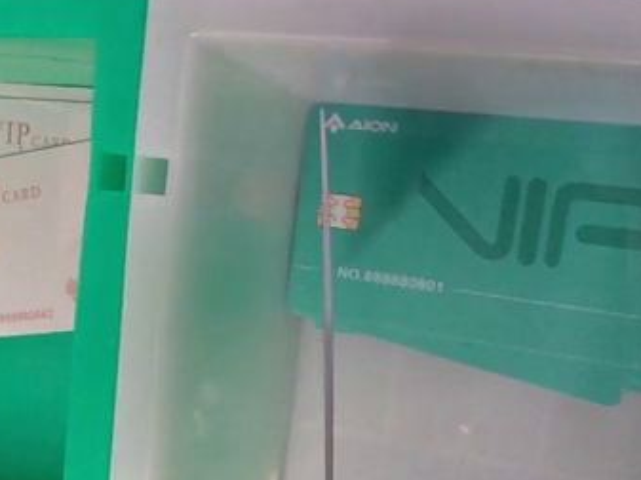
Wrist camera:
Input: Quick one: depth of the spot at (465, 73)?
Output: Depth: 5.5 inches.
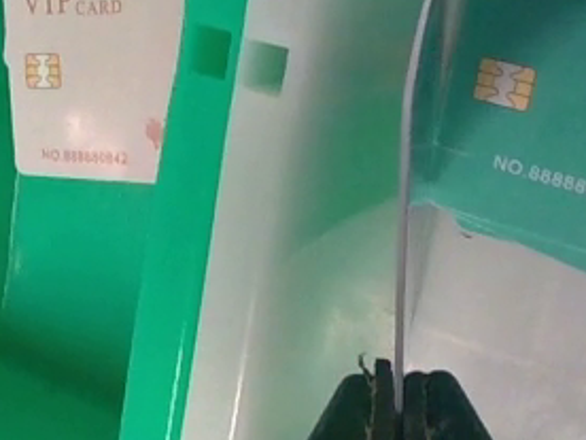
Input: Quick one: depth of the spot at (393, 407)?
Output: Depth: 3.3 inches.
